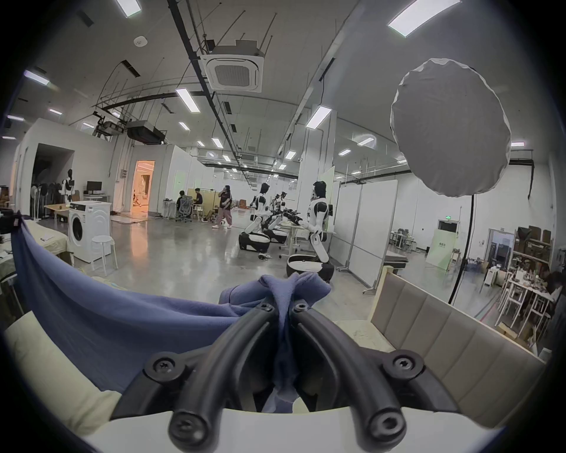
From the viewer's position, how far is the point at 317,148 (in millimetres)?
5860

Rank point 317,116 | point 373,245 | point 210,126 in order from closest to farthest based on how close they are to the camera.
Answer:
point 373,245 → point 317,116 → point 210,126

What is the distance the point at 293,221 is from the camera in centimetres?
227.1

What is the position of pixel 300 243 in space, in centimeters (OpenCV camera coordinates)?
(58.4, 55.3, 540.7)

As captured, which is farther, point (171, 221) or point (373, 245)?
point (171, 221)

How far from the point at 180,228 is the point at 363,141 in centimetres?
859.9

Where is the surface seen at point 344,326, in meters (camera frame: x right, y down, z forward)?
(0.371, 0.602, 0.858)

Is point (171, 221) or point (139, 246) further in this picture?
point (171, 221)

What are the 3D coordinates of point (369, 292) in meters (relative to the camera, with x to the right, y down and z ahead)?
(1.413, 1.066, 2.374)

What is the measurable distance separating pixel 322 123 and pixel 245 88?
4.197m

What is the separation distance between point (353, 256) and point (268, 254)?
187.0 centimetres

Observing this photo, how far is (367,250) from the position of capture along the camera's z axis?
8.917 feet

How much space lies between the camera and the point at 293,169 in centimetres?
851.0

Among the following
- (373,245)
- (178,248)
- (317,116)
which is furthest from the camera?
(317,116)

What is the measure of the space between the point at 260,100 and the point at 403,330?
306.71 inches

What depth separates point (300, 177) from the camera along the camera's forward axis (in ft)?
19.986

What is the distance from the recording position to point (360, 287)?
2.583 meters

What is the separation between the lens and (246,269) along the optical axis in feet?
9.213

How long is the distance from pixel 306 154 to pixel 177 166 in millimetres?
5612

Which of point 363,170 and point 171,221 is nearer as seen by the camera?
point 171,221

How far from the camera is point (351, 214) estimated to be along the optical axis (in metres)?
3.423

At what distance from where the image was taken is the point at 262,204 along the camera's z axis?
3711 mm

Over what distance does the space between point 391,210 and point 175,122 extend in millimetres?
10299
